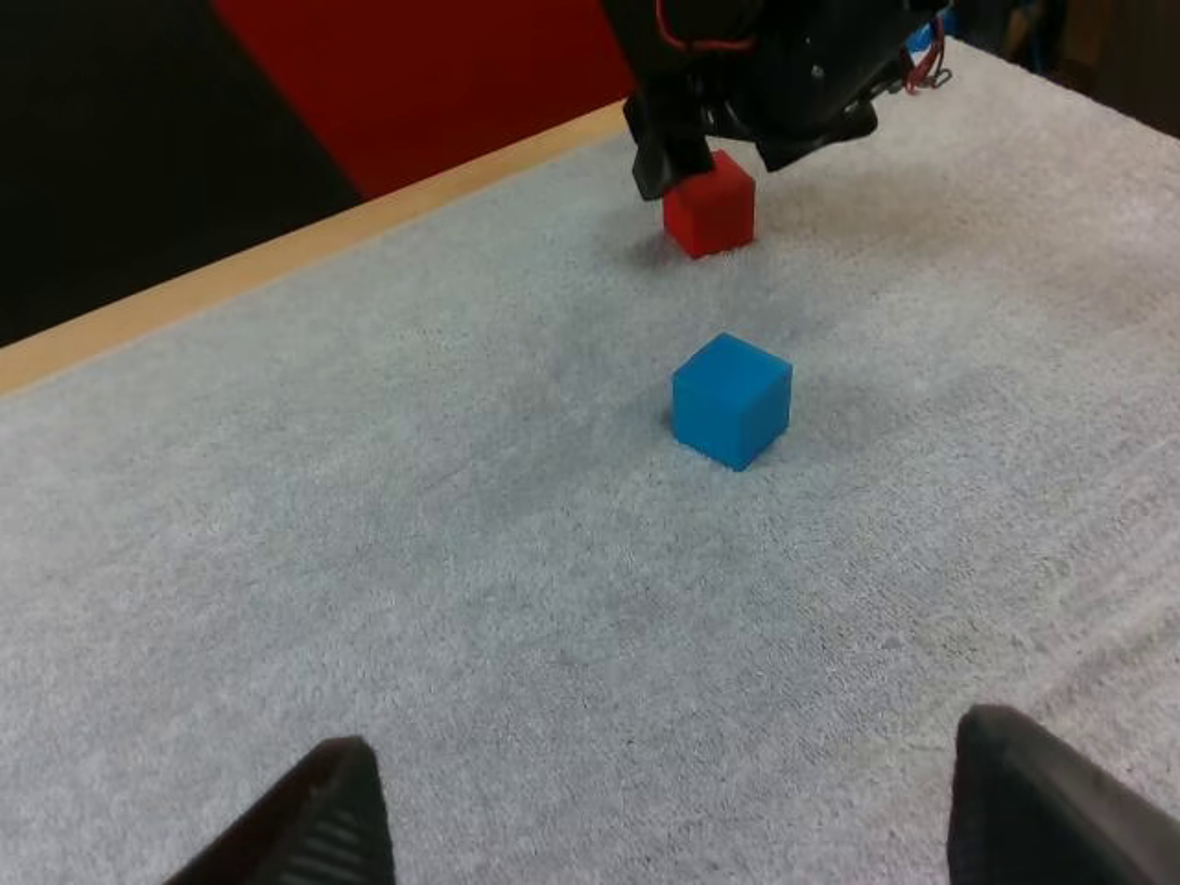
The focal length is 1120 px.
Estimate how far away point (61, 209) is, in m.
0.84
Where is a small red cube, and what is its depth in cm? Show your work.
Location: (707, 207)
Endpoints: (680, 242), (752, 179)
Size in the image = sqrt((752 - 680)**2 + (242 - 179)**2) = 96 px
Actual size ~ 5.1 cm
Depth = focal length * actual size / size in the image = 1120 * 5.1 / 96 = 59.5 cm
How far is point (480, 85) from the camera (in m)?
1.00
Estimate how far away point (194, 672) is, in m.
0.44
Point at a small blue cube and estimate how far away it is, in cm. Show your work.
Location: (731, 391)
Endpoints: (704, 452), (756, 348)
Size in the image = sqrt((756 - 704)**2 + (452 - 348)**2) = 116 px
Actual size ~ 5.2 cm
Depth = focal length * actual size / size in the image = 1120 * 5.2 / 116 = 50.2 cm
